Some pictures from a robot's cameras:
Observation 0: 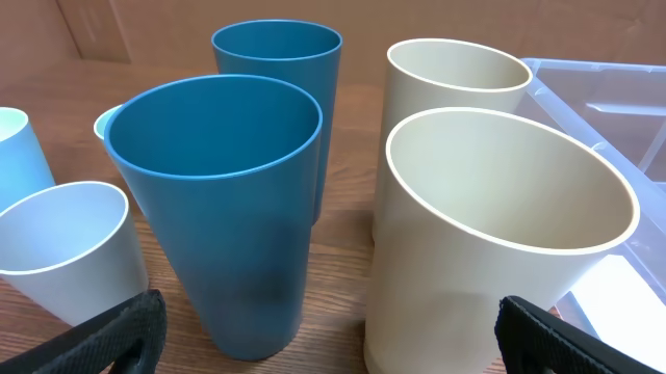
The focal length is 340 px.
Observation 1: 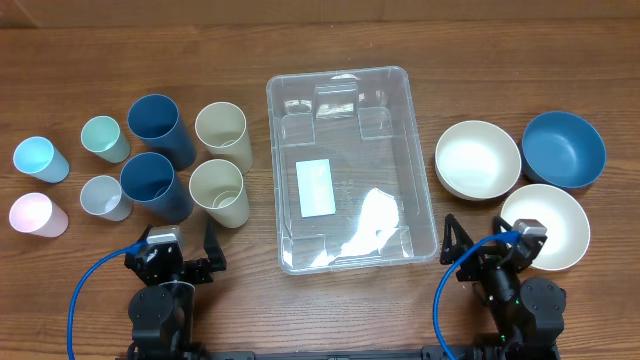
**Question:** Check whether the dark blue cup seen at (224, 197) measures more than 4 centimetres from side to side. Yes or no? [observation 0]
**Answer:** yes

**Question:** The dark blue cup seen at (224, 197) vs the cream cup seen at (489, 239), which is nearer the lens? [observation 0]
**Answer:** the cream cup

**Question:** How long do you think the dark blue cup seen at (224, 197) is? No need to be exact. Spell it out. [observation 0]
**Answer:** fourteen centimetres

